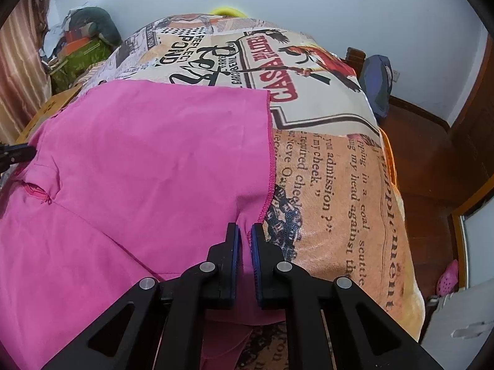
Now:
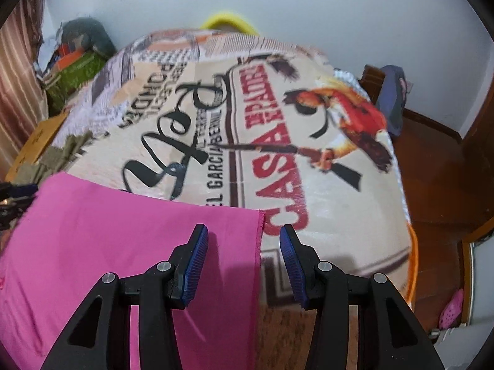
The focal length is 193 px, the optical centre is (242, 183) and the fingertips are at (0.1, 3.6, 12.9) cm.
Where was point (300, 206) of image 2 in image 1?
[292, 90]
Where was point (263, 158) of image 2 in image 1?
[267, 73]
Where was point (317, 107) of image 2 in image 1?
[301, 53]
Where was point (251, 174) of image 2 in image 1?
[259, 80]
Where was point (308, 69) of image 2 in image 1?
[295, 38]
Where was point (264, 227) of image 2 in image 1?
[271, 99]
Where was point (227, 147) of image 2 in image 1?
[242, 71]
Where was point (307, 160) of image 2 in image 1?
[294, 72]
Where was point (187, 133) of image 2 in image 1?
[212, 67]
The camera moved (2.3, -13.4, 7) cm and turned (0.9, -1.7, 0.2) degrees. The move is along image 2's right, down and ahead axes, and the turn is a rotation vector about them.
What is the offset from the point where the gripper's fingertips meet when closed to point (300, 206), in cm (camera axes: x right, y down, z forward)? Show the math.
In image 1: (292, 90)
Lens distortion: too large to triangulate
Depth by eye: about 14.9 cm
Right of the camera: about 4.7 cm
Down from the camera: about 1.8 cm
Offset = (right, down, depth) - fingertips = (4.7, 1.8, 14.9) - (0.1, 3.6, 12.9) = (4.6, -1.8, 2.0) cm
Would the fingertips close on that exact spot? no
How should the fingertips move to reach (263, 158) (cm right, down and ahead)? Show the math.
In image 1: (267, 73)
Lens distortion: too large to triangulate
Depth by eye: about 17.8 cm
Right of the camera = (x - centre x) * depth / focal length = (263 - 242) * 17.8 / 193 = 1.9 cm
Down from the camera = (y - centre y) * depth / focal length = (158 - 183) * 17.8 / 193 = -2.3 cm
Offset = (right, down, depth) - fingertips = (1.9, -2.3, 17.8) - (0.1, 3.6, 12.9) = (1.8, -5.9, 4.9) cm
Would the fingertips close on that exact spot? no
